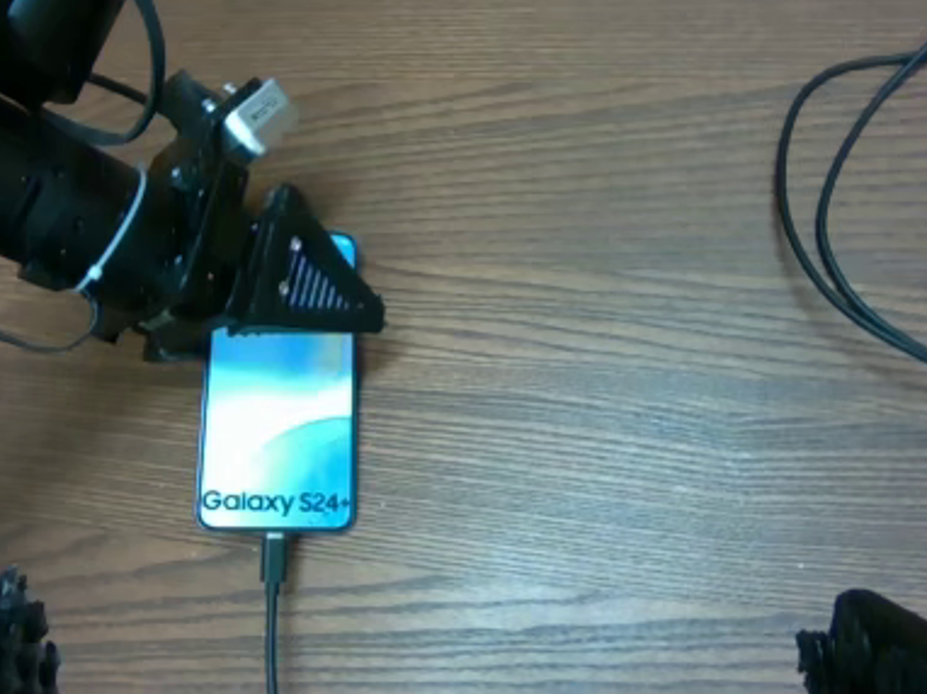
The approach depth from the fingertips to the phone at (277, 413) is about 271 mm.
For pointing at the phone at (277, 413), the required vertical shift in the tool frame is down.
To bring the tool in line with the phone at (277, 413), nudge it left.
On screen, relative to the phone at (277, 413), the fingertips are lower.
